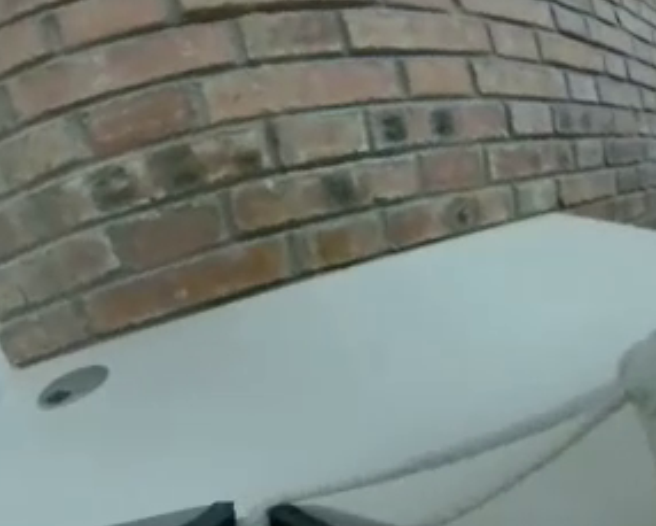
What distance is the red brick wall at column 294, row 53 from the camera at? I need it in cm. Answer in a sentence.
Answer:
The camera is separated from the red brick wall at column 294, row 53 by 37.0 centimeters.
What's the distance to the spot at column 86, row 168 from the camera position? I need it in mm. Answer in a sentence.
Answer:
Measured from the camera, the spot at column 86, row 168 is 296 millimeters away.
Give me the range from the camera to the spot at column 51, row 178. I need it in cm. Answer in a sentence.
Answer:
The depth of the spot at column 51, row 178 is 28.1 centimeters.
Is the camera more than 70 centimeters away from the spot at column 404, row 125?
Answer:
Nope.
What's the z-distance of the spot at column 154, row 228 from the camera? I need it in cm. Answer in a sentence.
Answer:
The camera sees the spot at column 154, row 228 at a depth of 33.4 centimeters.
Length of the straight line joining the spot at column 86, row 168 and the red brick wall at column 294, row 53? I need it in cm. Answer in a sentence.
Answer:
The distance from the spot at column 86, row 168 to the red brick wall at column 294, row 53 is 25.3 centimeters.
